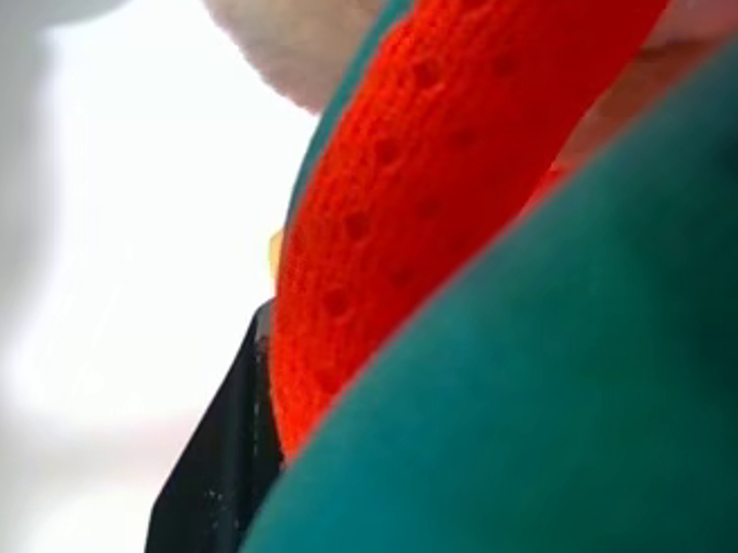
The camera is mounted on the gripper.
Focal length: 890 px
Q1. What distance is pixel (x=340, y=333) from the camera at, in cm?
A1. 6.9 cm.

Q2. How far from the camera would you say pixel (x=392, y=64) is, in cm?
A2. 6.3 cm.

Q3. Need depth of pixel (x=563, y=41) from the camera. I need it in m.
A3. 0.066 m.

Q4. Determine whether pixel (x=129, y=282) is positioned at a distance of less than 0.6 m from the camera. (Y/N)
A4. Y.

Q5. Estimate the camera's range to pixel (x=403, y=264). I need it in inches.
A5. 2.7 in.

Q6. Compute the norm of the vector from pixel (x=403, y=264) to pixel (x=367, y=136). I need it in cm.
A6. 1.0 cm.

